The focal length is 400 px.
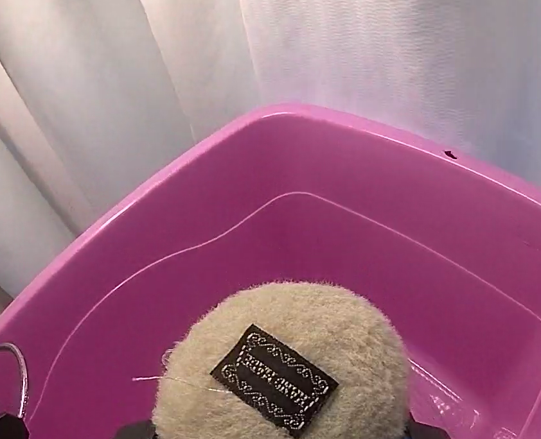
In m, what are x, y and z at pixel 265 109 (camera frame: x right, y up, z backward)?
(-0.004, 0.077, -0.270)

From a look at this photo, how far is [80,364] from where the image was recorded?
23.0 centimetres

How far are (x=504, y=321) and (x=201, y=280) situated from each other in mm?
207

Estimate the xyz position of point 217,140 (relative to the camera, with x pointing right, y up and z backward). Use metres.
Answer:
(-0.034, 0.052, -0.251)

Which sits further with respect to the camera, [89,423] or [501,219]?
[89,423]

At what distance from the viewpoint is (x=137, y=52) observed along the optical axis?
1.140ft

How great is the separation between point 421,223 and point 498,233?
0.171 feet

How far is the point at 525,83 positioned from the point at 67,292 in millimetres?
283

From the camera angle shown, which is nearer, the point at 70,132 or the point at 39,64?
the point at 39,64

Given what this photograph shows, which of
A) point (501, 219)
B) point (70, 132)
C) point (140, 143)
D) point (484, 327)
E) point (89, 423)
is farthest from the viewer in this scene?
point (140, 143)

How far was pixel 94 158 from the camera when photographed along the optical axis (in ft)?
1.193

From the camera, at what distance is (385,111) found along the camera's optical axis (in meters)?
0.216

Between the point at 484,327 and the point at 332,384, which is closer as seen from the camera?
the point at 332,384

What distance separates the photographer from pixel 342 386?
0.082 metres

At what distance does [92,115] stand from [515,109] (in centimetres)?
33.8

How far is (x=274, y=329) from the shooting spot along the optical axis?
9.0 centimetres

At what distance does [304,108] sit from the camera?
0.259 m

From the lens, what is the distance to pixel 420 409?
268 millimetres

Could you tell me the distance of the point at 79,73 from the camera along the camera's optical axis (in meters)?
0.310

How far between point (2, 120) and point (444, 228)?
36.4 cm

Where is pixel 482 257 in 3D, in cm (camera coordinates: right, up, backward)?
(11.8, -1.7, -19.9)

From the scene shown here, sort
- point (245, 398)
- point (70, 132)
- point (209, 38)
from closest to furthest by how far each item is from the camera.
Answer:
1. point (245, 398)
2. point (209, 38)
3. point (70, 132)

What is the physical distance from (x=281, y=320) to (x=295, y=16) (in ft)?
0.600
